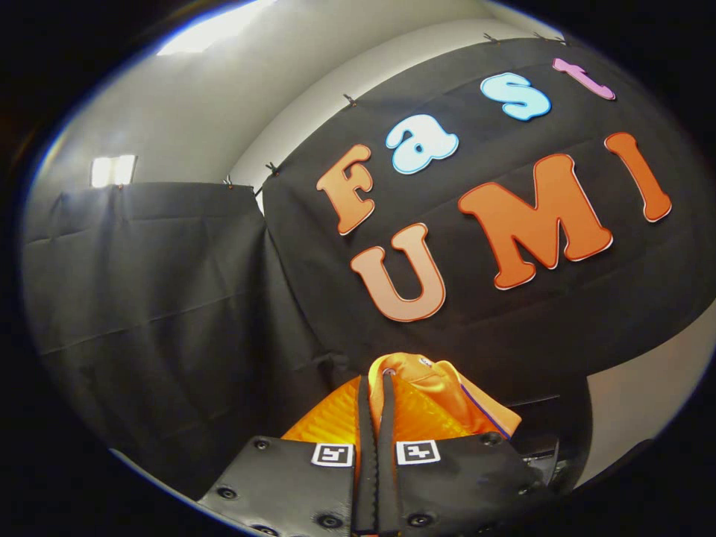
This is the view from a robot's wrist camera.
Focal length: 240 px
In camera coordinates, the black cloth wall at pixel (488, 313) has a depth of 0.653 m.
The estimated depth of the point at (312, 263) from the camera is 1.066 m.
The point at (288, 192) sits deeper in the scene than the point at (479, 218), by 0.580 m.
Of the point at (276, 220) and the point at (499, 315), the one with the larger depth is the point at (276, 220).
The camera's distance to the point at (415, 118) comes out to 0.757 m.
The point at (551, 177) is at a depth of 0.482 m.
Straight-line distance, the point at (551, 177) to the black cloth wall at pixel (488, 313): 0.514 m.
